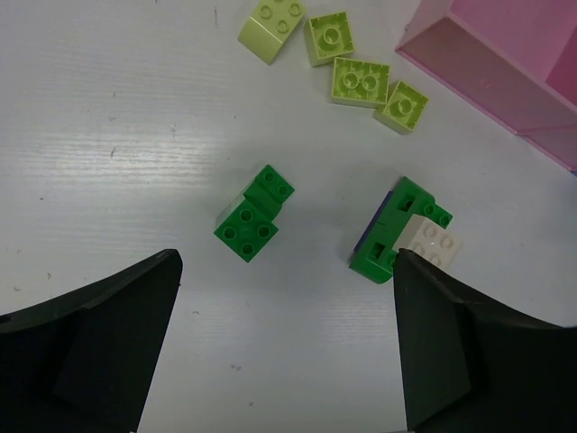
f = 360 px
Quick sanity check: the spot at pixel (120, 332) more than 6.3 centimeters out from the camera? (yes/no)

Yes.

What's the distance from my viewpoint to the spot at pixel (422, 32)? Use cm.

~26.4 centimeters.

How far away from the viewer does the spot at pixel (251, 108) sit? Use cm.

~29.1 centimeters.

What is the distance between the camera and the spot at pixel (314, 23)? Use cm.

~27.4 centimeters.

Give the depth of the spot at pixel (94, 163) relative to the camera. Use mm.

~276 millimeters.

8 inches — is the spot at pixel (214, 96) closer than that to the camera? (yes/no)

No.

